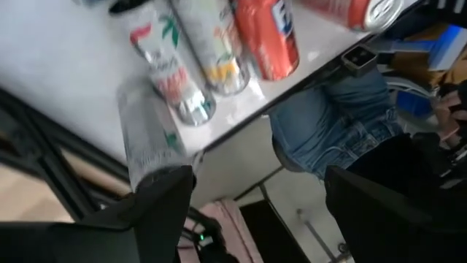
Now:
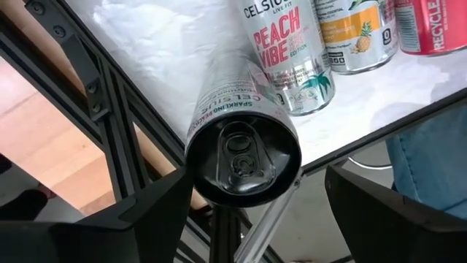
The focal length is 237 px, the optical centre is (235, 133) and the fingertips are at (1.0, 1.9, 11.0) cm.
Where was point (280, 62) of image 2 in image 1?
[176, 97]
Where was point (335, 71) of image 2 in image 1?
[215, 93]
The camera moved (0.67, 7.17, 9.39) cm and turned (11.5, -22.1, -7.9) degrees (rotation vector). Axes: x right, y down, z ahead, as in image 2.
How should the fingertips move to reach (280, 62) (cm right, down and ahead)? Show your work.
Same point in image 1: (176, 97)
Lens distortion: small
Corrected for the turn = (176, 97) rotated by (-11.5, 22.1, 7.9) degrees = (271, 144)
Disparity in y = 144 - 62 = 82 px
Pixels from centre = 144 - 133 = 11 px
Depth = (focal length · move down - pixels from centre · move ahead) / disparity = (237 · 7.17 - 11 · 9.39) / 82 = (1699.29 - 103.29) / 82 = 1596 / 82 = 19.5 cm
Right of the camera = (x - centre x) · depth / focal length = (280 - 235) · 19.5 / 237 = 3.7 cm
Down from the camera = (y - centre y) · depth / focal length = (62 - 133) · 19.5 / 237 = -5.8 cm
From the fingertips = (right, down, depth) - fingertips = (3.7, -5.8, 19.5) - (1.0, 1.9, 11.0) = (2.7, -7.7, 8.5) cm
Is that point where the fingertips would close? no
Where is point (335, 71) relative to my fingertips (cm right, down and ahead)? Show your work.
Same point in image 1: (215, 93)
Lens distortion: small
Corrected for the turn = (215, 93) rotated by (-11.5, 22.1, 7.9) degrees = (311, 145)
Disparity in y = 145 - 71 = 74 px
Pixels from centre = 145 - 133 = 12 px
Depth = (focal length · move down - pixels from centre · move ahead) / disparity = (237 · 7.17 - 12 · 9.39) / 74 = (1699.29 - 112.68) / 74 = 1586.61 / 74 = 21.4 cm
Right of the camera = (x - centre x) · depth / focal length = (335 - 235) · 21.4 / 237 = 9.0 cm
Down from the camera = (y - centre y) · depth / focal length = (71 - 133) · 21.4 / 237 = -5.6 cm
From the fingertips = (right, down, depth) - fingertips = (9.0, -5.6, 21.4) - (1.0, 1.9, 11.0) = (8.0, -7.5, 10.4) cm
Is that point where the fingertips would close? no
